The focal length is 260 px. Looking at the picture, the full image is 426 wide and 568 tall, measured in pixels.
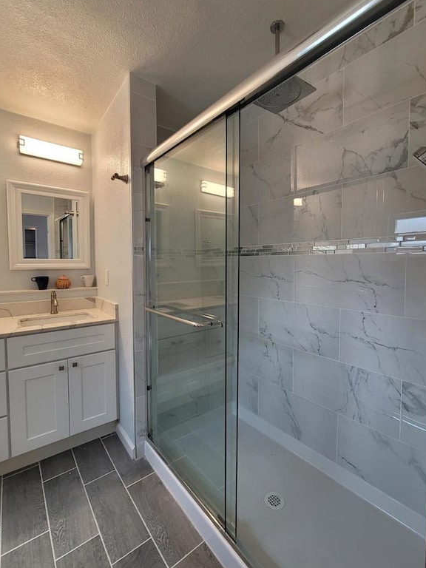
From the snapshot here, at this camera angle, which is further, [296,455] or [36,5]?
[296,455]

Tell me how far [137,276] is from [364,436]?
63.3 inches

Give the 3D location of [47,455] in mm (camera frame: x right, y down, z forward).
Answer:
(-1109, 1150, 1828)

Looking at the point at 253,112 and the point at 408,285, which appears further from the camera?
the point at 253,112

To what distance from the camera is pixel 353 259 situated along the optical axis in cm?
142

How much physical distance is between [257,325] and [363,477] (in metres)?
1.04

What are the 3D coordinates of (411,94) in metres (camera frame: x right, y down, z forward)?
(0.89, -0.86, 1.14)

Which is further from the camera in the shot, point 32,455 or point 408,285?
point 32,455

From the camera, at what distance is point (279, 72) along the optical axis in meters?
0.85

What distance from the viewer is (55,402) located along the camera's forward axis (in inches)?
69.6

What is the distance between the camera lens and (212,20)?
1.23 metres

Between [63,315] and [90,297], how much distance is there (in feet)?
0.93

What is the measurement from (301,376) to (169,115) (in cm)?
224

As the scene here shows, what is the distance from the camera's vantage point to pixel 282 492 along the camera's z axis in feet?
4.94

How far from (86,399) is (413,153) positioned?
2.37 m

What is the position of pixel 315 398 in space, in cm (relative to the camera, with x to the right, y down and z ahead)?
(64, 71, 167)

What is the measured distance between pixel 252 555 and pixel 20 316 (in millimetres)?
2101

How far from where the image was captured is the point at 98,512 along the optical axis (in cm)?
143

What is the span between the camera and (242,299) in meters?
2.13

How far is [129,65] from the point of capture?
1.54 metres

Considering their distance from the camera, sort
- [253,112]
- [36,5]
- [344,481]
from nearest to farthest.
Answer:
[36,5]
[344,481]
[253,112]

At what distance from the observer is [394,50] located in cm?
117

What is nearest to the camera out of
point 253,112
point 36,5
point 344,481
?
point 36,5
